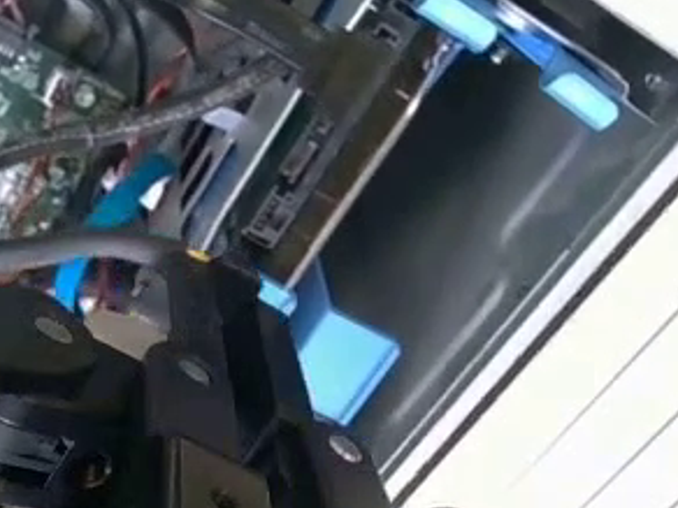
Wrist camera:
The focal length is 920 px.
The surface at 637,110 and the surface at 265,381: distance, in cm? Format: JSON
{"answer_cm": 11.5}
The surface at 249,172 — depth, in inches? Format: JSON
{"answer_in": 8.5}
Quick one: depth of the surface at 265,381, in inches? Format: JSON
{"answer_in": 5.4}
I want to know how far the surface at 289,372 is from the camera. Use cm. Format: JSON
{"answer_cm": 14.1}
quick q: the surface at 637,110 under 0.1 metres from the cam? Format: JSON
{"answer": false}
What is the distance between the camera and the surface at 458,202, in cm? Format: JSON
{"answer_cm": 27.8}
